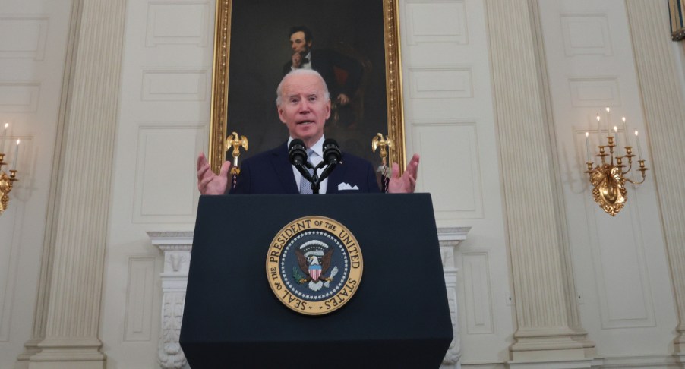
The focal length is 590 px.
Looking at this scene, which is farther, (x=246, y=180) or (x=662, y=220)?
(x=662, y=220)

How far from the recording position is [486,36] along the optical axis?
18.0 feet

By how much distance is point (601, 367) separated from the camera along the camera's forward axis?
188 inches

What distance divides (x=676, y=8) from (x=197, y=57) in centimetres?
446

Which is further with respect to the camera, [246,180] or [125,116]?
[125,116]

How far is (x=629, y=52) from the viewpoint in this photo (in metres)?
5.55

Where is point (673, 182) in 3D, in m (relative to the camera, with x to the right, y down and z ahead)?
(2.91, -0.02, 5.14)

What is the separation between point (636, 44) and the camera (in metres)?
5.54

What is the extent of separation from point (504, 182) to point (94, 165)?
3.50 meters

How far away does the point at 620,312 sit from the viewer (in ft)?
16.2

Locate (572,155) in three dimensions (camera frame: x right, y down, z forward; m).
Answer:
(2.07, -0.26, 5.27)

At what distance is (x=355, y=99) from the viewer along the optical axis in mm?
5230

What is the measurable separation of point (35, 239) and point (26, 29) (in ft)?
6.55

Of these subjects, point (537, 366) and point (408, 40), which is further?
point (408, 40)

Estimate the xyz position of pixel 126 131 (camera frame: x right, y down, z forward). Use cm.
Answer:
(-188, -46, 510)

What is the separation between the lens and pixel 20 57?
5.37 meters

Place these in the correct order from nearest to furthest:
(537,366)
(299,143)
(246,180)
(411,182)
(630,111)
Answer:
(299,143)
(411,182)
(246,180)
(537,366)
(630,111)

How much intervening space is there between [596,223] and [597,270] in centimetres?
41

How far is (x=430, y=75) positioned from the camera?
17.6 ft

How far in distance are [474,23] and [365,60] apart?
43.8 inches

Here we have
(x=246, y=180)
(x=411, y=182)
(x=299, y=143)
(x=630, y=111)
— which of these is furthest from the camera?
(x=630, y=111)

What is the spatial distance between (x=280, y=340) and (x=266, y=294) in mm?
140

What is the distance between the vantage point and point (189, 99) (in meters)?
5.22
